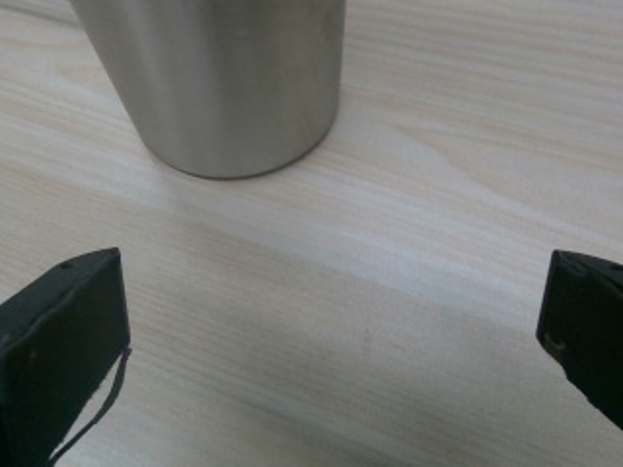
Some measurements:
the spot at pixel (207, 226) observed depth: 15.5 cm.
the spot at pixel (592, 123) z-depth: 18.1 cm.
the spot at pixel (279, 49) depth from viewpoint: 12.2 cm.
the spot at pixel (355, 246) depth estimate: 15.2 cm.
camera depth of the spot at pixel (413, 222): 15.6 cm.
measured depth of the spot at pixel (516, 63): 19.9 cm.
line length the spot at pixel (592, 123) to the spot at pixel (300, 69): 13.0 cm.
